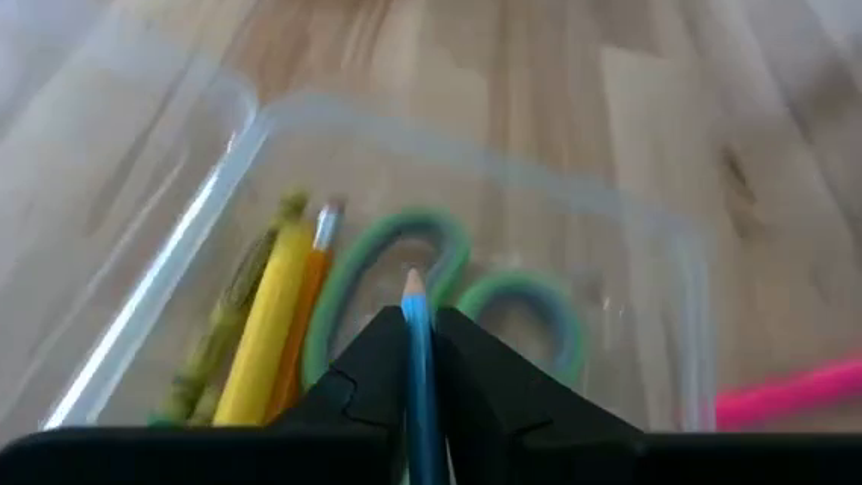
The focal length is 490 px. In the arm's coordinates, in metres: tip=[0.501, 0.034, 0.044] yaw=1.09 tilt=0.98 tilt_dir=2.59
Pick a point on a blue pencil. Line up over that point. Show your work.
Blue pencil: at (414, 312)
Where the gripper would land: (403, 393)
Gap right in the image ≈ -0.004 m
Gap up in the image ≈ 0.000 m
Image right, in the arm's axes = (cos(yaw), sin(yaw)) = (cos(1.09), sin(1.09)) = (0.462, 0.887)
Image up, in the arm's axes = (-sin(yaw), cos(yaw)) = (-0.887, 0.462)
Move = gap right · image right + gap up · image up = -0.004 · (0.462, 0.887) + 0.000 · (-0.887, 0.462) = (-0.002, -0.004) m
New position = tip + move = (0.501, 0.034) + (-0.002, -0.004) = (0.499, 0.030) m
Distance to move = √((-0.002)² + (-0.004)²) = 0.004 m
Already lined up (within 0.02 m)? 0.004 < 0.02, so yes
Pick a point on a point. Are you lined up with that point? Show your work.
Point: at (420, 373)
Where the gripper would land: (403, 393)
Gap right in the image ≈ -0.004 m
Gap up in the image ≈ -0.014 m (measured in the arm's xy plane; from this camera angle, the point appears above the landing spot)
Image right, in the arm's axes = (cos(yaw), sin(yaw)) = (cos(1.09), sin(1.09)) = (0.462, 0.887)
Image up, in the arm's axes = (-sin(yaw), cos(yaw)) = (-0.887, 0.462)
Move = gap right · image right + gap up · image up = -0.004 · (0.462, 0.887) + (-0.014) · (-0.887, 0.462) = (0.011, -0.010) m
New position = tip + move = (0.501, 0.034) + (0.011, -0.010) = (0.512, 0.024) m
Distance to move = √(0.011² + (-0.010)²) = 0.015 m
Lined up (within 0.02 m)? 0.015 < 0.02, so yes
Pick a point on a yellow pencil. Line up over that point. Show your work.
Yellow pencil: at (264, 349)
Where the gripper would land: (403, 393)
Gap right in the image ≈ -0.039 m
Gap up in the image ≈ 0.005 m
Image right, in the arm's axes = (cos(yaw), sin(yaw)) = (cos(1.09), sin(1.09)) = (0.462, 0.887)
Image up, in the arm's axes = (-sin(yaw), cos(yaw)) = (-0.887, 0.462)
Move = gap right · image right + gap up · image up = -0.039 · (0.462, 0.887) + 0.005 · (-0.887, 0.462) = (-0.022, -0.032) m
New position = tip + move = (0.501, 0.034) + (-0.022, -0.032) = (0.479, 0.002) m
Distance to move = √((-0.022)² + (-0.032)²) = 0.039 m
Already lined up (within 0.02 m)? 0.039 ≥ 0.02, so no
